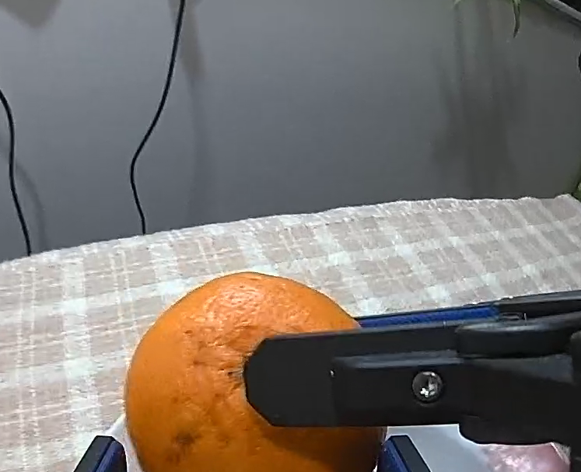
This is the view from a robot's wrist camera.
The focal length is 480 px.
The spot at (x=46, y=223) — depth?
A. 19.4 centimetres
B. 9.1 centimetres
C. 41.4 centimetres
C
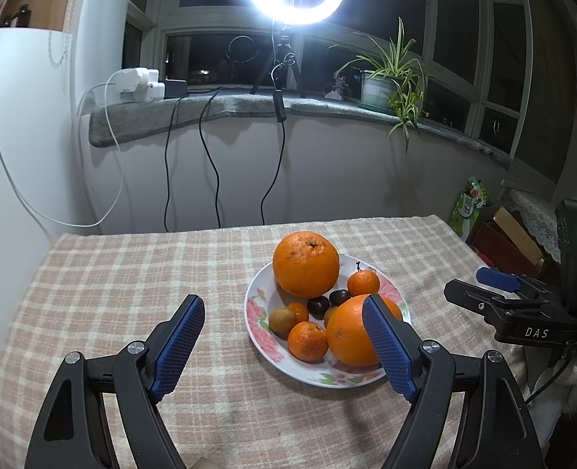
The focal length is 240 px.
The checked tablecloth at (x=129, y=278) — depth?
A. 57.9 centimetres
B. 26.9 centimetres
B
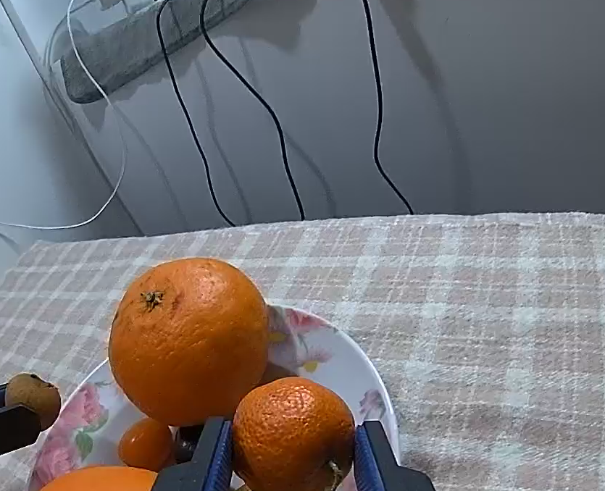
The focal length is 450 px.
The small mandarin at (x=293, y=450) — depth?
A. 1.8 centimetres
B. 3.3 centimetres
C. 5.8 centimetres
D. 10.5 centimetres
D
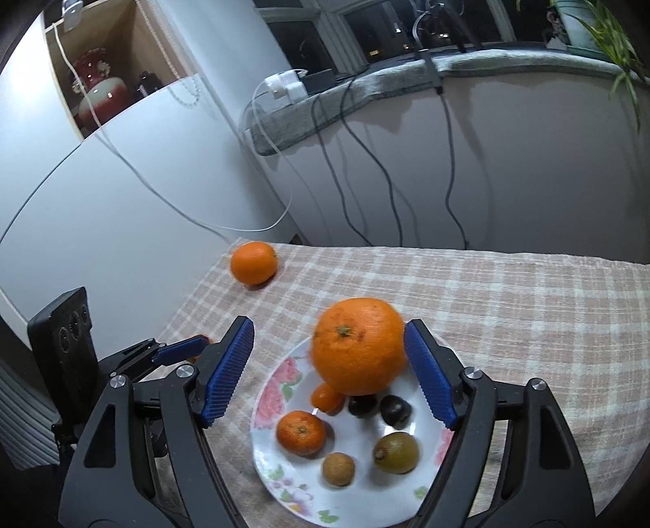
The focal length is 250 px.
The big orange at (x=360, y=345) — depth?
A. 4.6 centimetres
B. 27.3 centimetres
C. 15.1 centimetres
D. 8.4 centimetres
C
